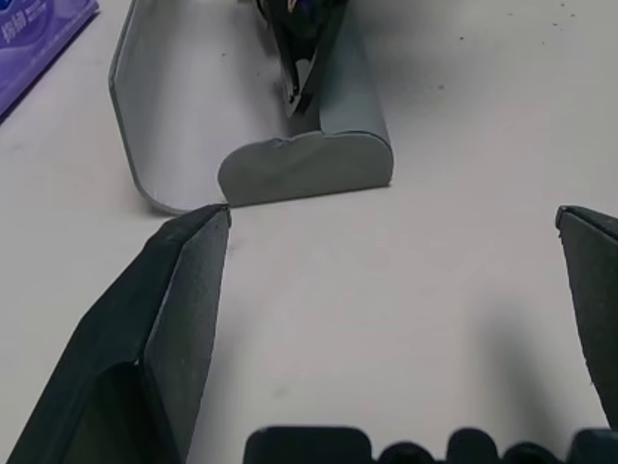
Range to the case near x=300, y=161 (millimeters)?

193

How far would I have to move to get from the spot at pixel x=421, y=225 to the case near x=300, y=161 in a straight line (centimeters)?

4

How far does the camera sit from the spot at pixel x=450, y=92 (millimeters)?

234

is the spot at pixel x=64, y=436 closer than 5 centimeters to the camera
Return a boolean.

False

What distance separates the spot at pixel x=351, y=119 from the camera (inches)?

8

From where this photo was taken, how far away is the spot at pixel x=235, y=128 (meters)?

0.24

